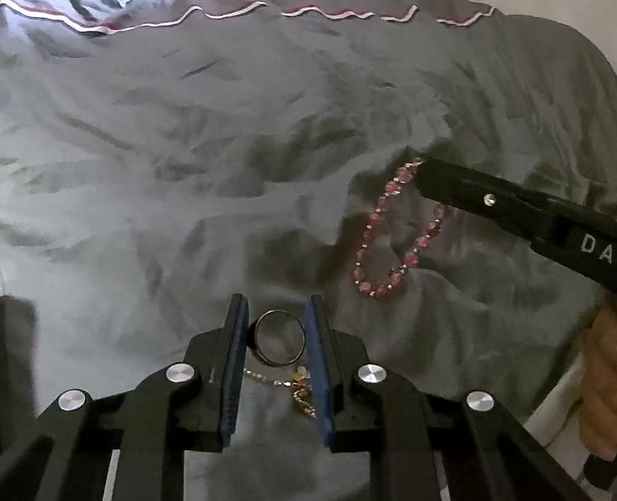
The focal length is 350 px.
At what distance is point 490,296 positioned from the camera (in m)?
0.215

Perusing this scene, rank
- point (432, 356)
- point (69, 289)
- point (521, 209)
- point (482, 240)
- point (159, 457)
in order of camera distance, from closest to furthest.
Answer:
point (159, 457), point (521, 209), point (69, 289), point (432, 356), point (482, 240)

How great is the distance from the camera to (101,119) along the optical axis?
23.1cm

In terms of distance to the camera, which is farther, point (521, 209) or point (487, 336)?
point (487, 336)

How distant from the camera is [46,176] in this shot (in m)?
0.193

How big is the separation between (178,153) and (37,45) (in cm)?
25.6

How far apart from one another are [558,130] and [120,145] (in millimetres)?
513

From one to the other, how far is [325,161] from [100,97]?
202mm

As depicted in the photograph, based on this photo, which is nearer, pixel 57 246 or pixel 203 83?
pixel 57 246

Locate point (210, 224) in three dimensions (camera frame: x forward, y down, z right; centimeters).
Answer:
(18.5, -1.4, -5.3)

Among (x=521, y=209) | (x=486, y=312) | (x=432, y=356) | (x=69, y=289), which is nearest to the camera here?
(x=521, y=209)

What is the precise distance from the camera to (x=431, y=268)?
21.5cm

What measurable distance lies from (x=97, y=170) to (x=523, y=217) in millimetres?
247

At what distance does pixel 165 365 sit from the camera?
0.499 feet

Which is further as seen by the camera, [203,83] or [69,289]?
[203,83]

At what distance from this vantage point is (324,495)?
0.426 feet

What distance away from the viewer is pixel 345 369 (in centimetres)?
8.4

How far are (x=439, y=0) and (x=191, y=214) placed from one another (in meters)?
0.718

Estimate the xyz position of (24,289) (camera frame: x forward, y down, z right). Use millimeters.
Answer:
(152, 26, -158)

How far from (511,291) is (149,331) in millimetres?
231

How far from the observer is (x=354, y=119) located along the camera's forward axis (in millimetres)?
283

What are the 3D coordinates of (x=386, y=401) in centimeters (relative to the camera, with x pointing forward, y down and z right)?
(6.9, 3.2, 1.7)

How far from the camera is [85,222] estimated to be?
182 mm
